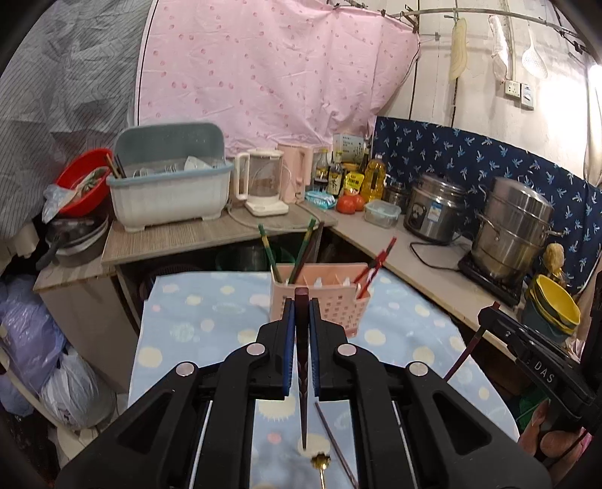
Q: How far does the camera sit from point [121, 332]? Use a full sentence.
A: The distance between the lens and point [121, 332] is 59.1 centimeters.
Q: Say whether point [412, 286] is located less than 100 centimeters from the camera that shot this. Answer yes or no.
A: Yes
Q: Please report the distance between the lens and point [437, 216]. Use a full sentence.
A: The range from the camera to point [437, 216] is 80.9 centimeters.
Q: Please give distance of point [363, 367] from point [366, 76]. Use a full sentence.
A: The distance of point [363, 367] from point [366, 76] is about 136.2 centimeters.
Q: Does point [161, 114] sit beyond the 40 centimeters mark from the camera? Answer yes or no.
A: Yes
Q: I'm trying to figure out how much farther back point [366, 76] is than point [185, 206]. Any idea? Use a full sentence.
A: Along the depth axis, point [366, 76] lies beyond point [185, 206] by 34.8 centimeters.
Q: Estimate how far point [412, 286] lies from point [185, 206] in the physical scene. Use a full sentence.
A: Between point [185, 206] and point [412, 286], the distance is 73.2 centimeters.
